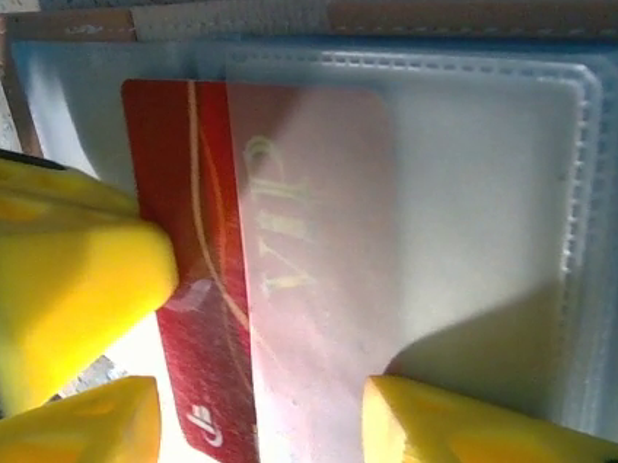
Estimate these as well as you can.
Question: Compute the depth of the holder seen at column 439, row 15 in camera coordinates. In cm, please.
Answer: The holder seen at column 439, row 15 sits about 7.2 centimetres away.

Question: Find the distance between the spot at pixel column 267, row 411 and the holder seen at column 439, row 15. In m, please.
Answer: Estimated: 0.082 metres.

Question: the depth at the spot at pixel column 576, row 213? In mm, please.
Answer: Depth: 63 millimetres.

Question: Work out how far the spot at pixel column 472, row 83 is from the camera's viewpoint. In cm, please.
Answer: I'd say 6.3 centimetres.

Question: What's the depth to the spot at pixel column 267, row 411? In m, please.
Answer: About 0.117 metres.

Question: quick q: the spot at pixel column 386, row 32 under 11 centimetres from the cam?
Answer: yes

